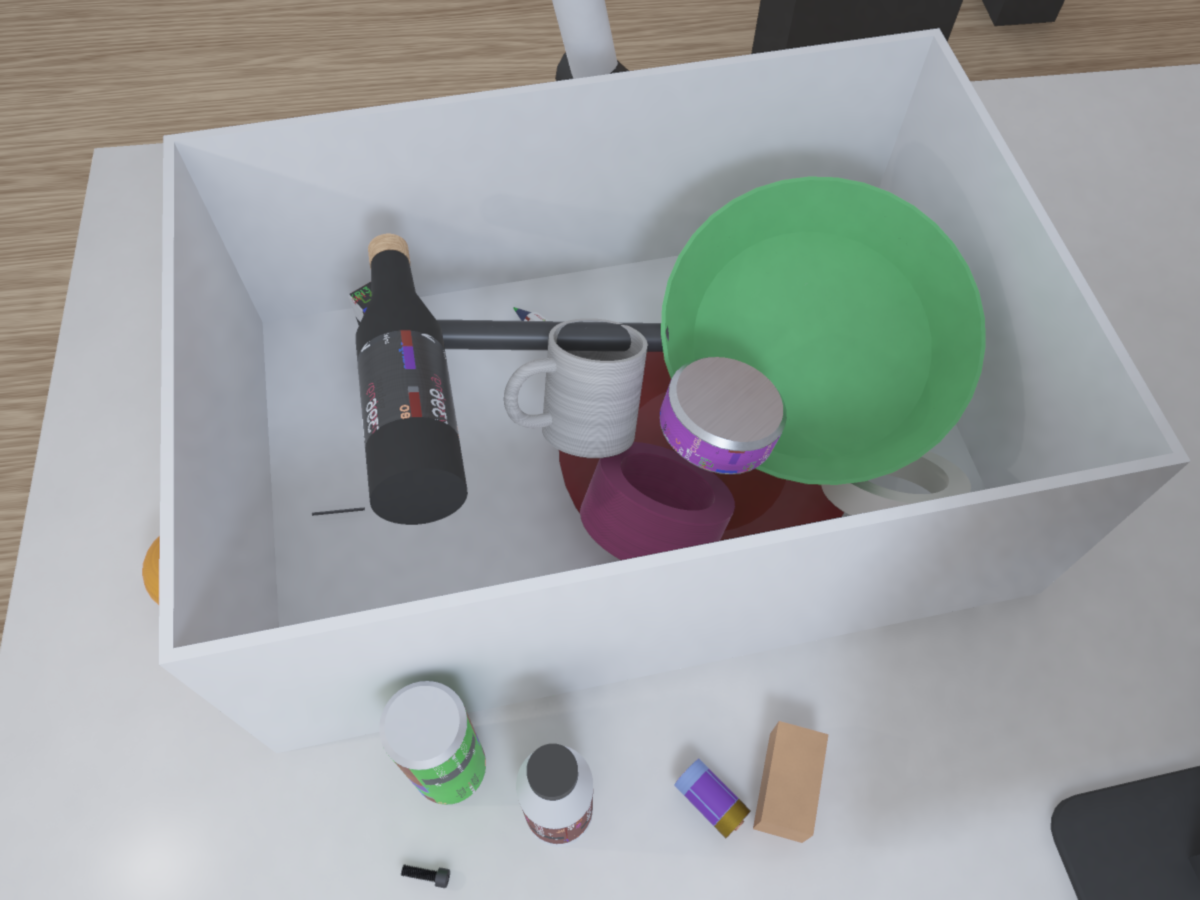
Input: Is the pan seen at 811,322 nearer than 200 cm to the camera or not? True or false?
Output: true
Input: Given point 208,249 and the bottle seen at 406,397, return the one farther from the camera.
Output: point 208,249
Input: Could you tell me how far apart the pan seen at 811,322 and point 501,550 really are?
Output: 30.7 cm
Input: closer one? the block seen at 791,782 / point 501,550
Output: the block seen at 791,782
Input: What's the range from the camera to the battery seen at 712,798?
Output: 66.6 cm
Input: Please determine how far apart point 303,323 and the block seen at 791,782 are.
Output: 57.7 cm
Input: Could you tell me how far apart the bottle seen at 406,397 and the battery seen at 712,798 really are?
Output: 34.4 cm
